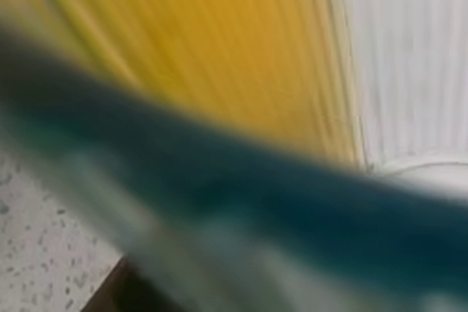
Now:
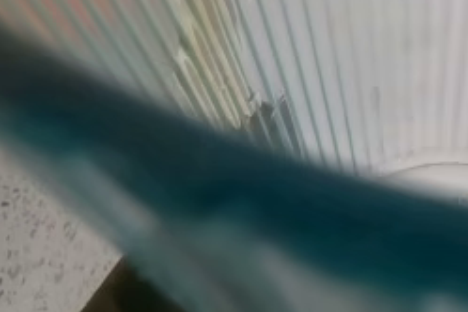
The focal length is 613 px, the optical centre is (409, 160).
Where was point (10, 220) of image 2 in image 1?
[69, 228]
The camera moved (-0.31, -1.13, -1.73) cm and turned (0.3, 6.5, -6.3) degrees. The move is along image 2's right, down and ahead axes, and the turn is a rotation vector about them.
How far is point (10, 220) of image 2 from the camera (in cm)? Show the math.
In image 1: (69, 228)
Lens distortion: small
Without the rotation = (69, 228) rotated by (-0.3, -6.5, 6.3) degrees = (-35, 192)
Shift in x = -35 − 10 = -45 px
Pixels from centre = -35 − 409 = -444 px
Depth = (focal length × move right − pixels from centre × move ahead) / shift = (613 × (-0.31) − (-444) × (-1.73)) / (-45) = (-190.03 − 768.12) / (-45) = -958.15 / (-45) = 21.3 cm
